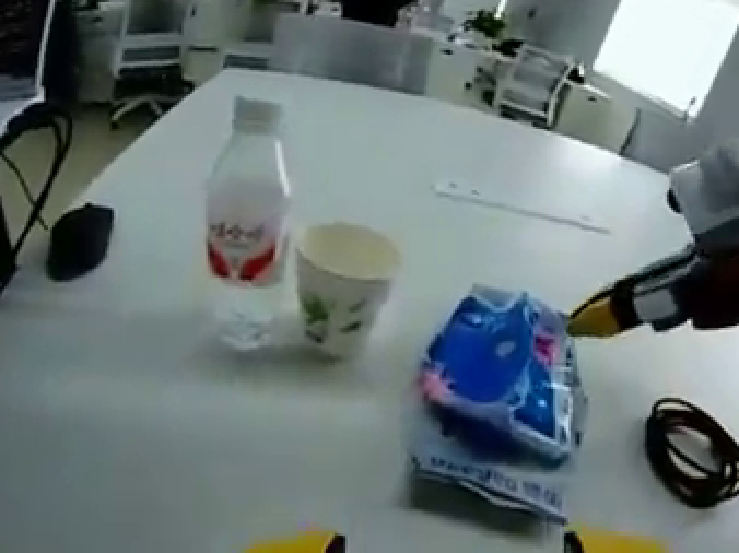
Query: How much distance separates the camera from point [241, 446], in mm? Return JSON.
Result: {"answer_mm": 259}
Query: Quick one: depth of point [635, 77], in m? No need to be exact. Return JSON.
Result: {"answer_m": 3.39}
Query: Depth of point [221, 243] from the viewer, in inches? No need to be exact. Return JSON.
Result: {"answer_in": 11}
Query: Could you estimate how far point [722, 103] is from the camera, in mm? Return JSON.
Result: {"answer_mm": 2379}
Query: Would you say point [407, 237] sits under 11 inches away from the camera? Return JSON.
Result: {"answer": false}
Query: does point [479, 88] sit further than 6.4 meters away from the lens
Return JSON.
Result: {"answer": false}
